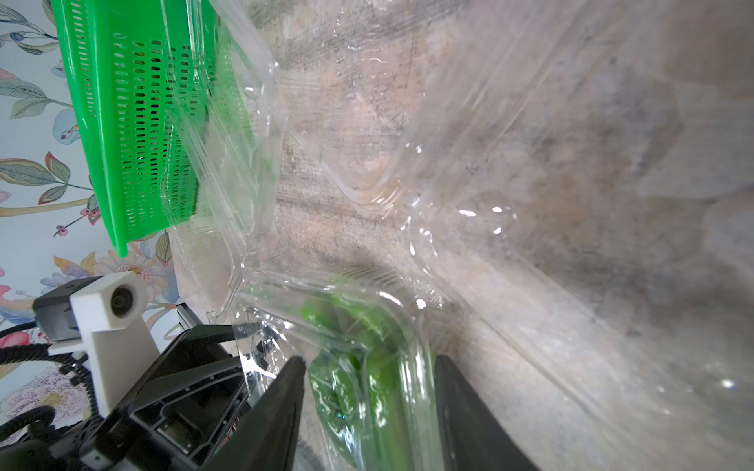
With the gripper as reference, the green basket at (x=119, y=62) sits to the left.
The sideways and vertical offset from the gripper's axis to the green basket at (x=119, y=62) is 0.21 m left and 0.10 m up.
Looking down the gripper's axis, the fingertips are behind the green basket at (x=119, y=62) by 0.19 m.
